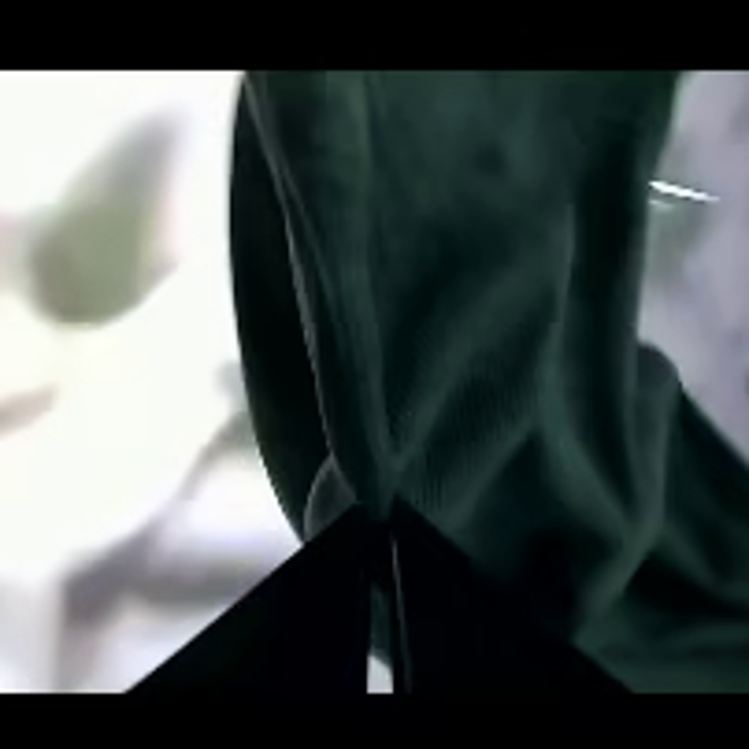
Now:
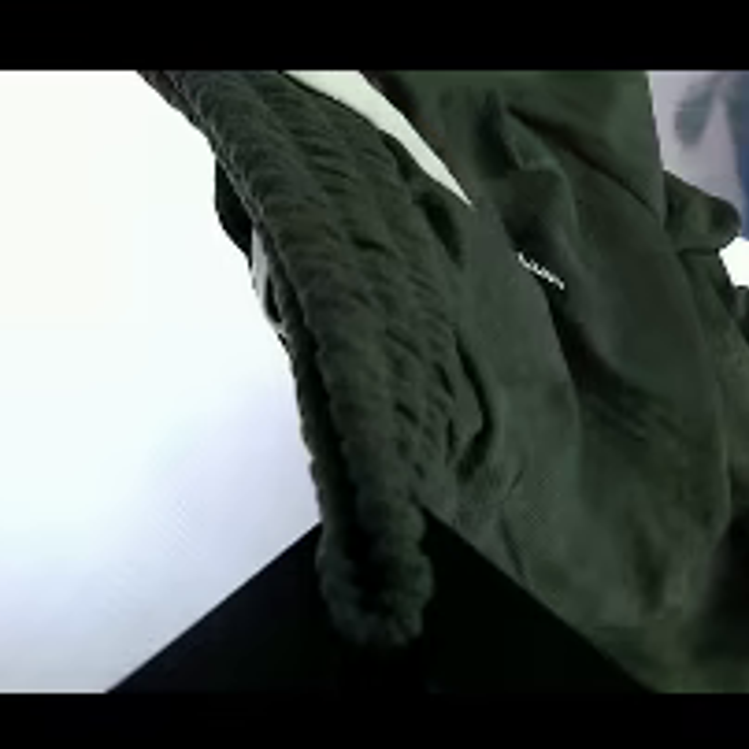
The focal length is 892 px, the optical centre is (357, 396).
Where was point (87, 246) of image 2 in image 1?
out of view
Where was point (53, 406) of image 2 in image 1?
out of view
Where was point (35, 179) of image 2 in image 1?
out of view
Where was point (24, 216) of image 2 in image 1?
out of view
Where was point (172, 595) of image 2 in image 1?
out of view
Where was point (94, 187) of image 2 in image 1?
out of view
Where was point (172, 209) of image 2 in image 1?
out of view
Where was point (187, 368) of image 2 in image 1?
out of view
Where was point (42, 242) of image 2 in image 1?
out of view
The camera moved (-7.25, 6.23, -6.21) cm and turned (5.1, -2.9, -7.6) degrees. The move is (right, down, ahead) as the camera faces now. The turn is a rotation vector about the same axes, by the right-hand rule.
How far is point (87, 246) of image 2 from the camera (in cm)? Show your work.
In image 1: out of view, so can't triangulate
Depth ~ 31.4 cm
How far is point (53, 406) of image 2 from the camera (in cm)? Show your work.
In image 1: out of view, so can't triangulate
Depth ~ 31.4 cm
